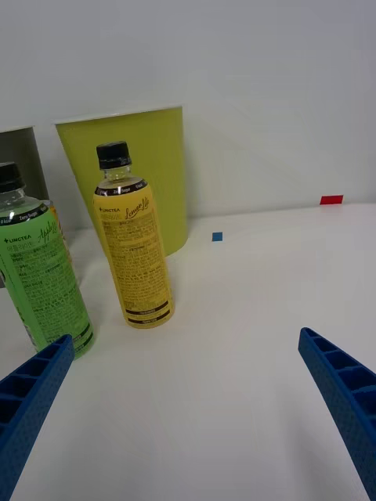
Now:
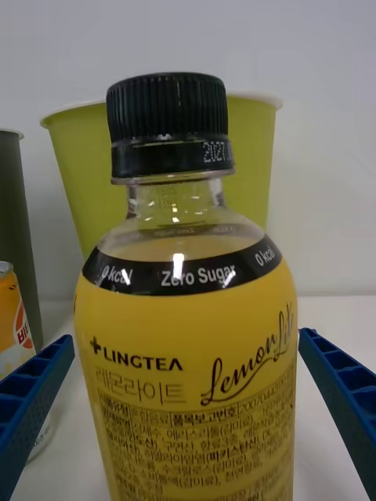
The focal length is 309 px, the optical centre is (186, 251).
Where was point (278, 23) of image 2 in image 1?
[187, 34]
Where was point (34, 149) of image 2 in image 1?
[35, 128]
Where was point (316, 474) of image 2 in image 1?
[200, 281]
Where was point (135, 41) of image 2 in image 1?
[95, 49]
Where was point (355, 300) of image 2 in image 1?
[255, 212]
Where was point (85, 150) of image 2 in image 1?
[80, 141]
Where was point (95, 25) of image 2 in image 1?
[67, 40]
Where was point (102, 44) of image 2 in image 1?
[73, 52]
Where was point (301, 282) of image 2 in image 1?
[223, 204]
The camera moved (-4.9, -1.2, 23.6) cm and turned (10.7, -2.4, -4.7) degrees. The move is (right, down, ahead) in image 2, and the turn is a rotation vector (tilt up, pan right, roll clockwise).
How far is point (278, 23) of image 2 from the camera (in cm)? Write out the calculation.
In image 1: (187, 34)
Lens distortion: too large to triangulate
Estimated depth ~ 32.9 cm
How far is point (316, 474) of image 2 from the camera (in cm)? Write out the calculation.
In image 1: (200, 281)
Lens distortion: too large to triangulate
Estimated depth ~ 18.7 cm
